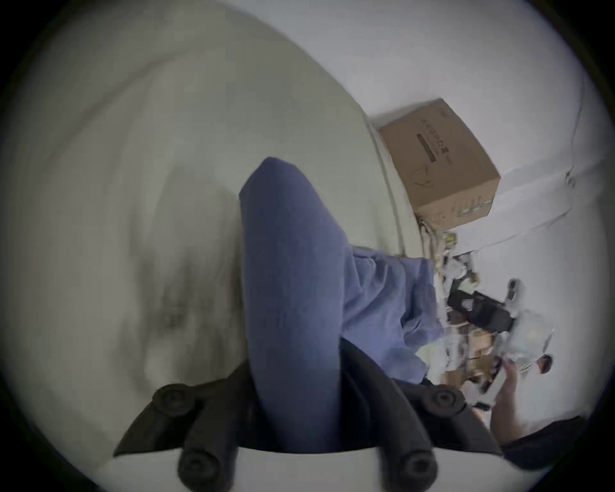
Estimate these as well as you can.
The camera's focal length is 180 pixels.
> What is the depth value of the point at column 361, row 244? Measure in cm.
21.4 cm
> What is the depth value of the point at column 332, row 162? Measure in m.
0.224 m
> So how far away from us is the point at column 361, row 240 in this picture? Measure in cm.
21.5 cm
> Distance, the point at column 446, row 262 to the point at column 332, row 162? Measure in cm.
88.3 cm
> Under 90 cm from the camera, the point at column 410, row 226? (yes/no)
yes
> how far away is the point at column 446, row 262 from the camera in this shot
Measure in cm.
75.9 cm
